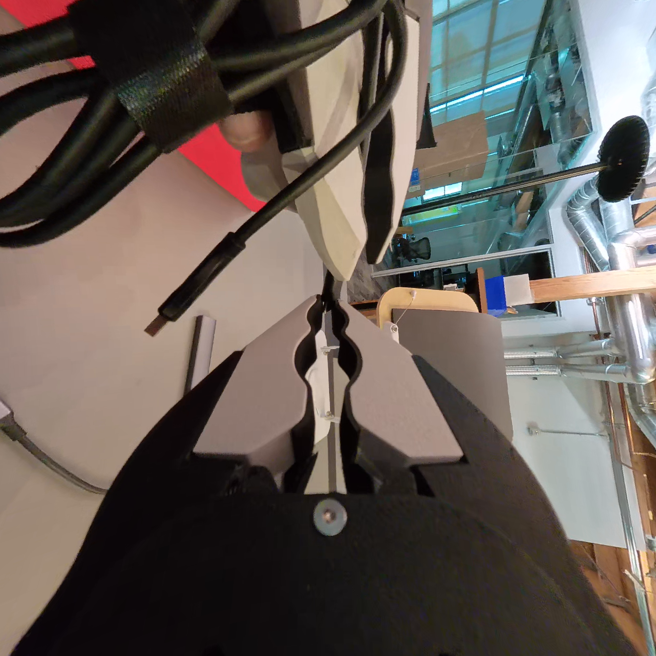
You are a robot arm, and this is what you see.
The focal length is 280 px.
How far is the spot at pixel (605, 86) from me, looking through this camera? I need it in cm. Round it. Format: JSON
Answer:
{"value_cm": 247}
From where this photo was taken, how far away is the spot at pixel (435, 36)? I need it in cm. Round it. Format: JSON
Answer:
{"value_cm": 418}
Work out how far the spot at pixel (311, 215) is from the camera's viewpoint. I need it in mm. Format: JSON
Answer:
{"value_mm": 103}
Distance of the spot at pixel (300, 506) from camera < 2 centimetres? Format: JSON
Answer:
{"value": false}
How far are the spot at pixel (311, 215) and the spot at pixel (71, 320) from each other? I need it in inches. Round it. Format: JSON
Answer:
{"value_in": 8}
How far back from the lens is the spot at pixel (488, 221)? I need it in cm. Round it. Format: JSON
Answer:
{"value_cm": 498}
